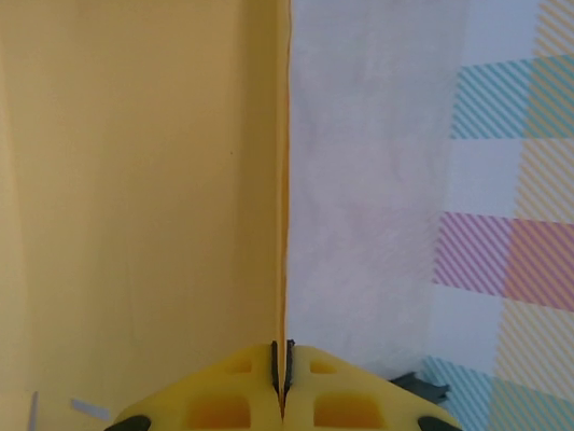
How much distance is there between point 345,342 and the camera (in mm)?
375

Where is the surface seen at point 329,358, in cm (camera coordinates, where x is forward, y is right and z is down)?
(8.4, 0.8, 2.8)

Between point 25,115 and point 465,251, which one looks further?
point 465,251

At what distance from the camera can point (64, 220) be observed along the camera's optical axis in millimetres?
181

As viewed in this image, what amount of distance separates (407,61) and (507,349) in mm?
322

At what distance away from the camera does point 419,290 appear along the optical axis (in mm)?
487

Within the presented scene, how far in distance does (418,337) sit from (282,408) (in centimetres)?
47.5

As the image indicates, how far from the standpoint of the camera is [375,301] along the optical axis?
0.409 m

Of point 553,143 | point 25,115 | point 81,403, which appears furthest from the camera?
point 553,143

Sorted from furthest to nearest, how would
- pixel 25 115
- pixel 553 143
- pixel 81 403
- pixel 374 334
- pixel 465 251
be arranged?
pixel 465 251 → pixel 553 143 → pixel 374 334 → pixel 81 403 → pixel 25 115

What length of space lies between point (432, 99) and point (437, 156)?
0.066m

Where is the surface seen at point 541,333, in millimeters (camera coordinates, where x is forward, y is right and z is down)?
(443, 264, 122)

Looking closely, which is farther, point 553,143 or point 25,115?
point 553,143

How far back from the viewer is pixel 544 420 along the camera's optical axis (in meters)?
0.437

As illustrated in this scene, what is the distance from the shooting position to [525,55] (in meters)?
0.465

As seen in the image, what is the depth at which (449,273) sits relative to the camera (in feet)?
1.658

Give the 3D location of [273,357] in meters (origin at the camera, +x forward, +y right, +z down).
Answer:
(0.083, -0.003, 0.028)

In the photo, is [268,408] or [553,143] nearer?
[268,408]

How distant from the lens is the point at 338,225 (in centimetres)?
34.9

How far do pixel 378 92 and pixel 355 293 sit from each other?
180mm

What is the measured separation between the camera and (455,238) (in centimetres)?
50.4

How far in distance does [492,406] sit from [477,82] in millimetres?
366

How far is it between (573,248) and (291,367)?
45.3 centimetres
